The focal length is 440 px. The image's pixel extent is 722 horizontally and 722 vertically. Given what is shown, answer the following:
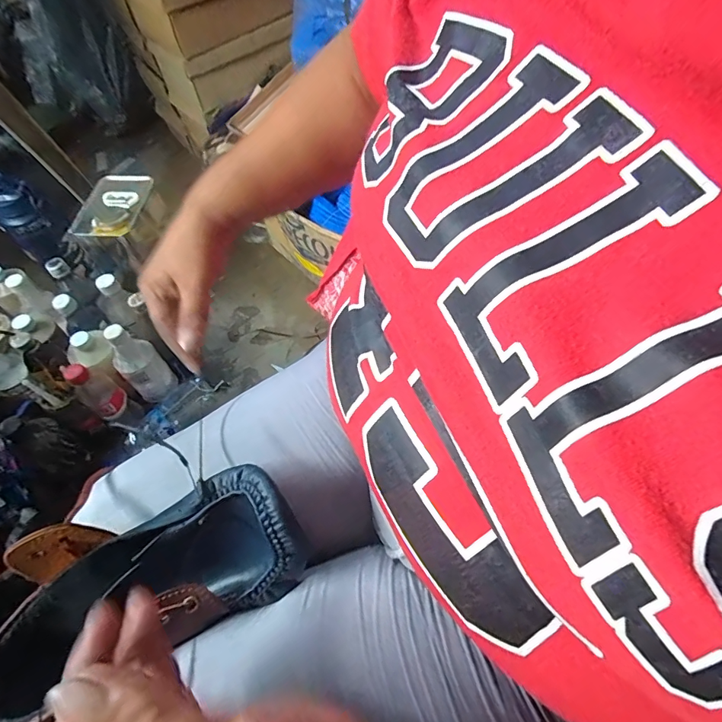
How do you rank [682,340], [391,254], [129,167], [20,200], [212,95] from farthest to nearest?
[129,167] → [212,95] → [20,200] → [391,254] → [682,340]

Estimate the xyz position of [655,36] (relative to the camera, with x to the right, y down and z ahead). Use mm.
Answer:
(78, -86, 118)

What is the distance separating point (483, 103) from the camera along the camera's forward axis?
0.160 m

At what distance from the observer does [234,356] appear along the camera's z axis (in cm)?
87.2

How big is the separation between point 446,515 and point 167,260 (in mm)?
299

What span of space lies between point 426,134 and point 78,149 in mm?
1391

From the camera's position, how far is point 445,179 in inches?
6.30

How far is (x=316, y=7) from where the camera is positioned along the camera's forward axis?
0.653 metres

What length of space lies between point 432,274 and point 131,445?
739mm

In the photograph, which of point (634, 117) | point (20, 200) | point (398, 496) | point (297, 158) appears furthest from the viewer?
point (20, 200)

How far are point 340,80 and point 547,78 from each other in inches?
9.66

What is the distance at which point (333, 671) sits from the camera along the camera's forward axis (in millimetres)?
237

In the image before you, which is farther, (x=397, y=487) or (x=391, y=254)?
(x=397, y=487)

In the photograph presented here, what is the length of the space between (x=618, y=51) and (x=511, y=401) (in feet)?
0.345

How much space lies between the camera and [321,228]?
75.8cm

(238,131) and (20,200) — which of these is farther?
(238,131)

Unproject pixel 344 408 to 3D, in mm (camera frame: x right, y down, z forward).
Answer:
(-9, 26, 243)

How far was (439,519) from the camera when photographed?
19.3 centimetres

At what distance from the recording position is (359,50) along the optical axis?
298 millimetres

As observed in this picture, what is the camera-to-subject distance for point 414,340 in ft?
0.557

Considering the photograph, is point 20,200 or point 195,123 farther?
point 195,123

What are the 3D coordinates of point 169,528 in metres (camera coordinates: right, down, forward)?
(-0.116, 0.102, 0.270)
